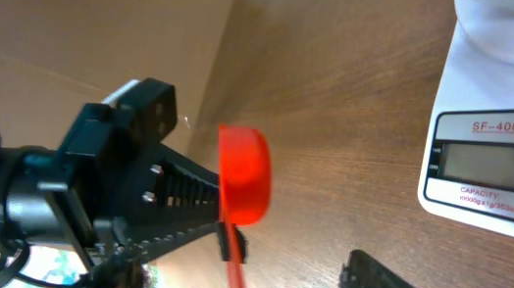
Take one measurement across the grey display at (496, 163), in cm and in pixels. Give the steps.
Physical size ≈ 2.0 cm
Endpoints: (495, 184), (497, 146)
Apparent size = sqrt((497 - 495)^2 + (184 - 146)^2) = 38 px
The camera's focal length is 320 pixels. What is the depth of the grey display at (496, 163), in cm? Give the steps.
Distance = focal length * physical size / apparent size = 320 * 2.0 / 38 = 16.8 cm
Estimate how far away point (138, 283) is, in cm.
9.1
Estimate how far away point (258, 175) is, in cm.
16.6
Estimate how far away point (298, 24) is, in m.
0.480
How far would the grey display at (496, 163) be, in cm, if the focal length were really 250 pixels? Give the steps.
Distance = focal length * physical size / apparent size = 250 * 2.0 / 38 = 13.2 cm
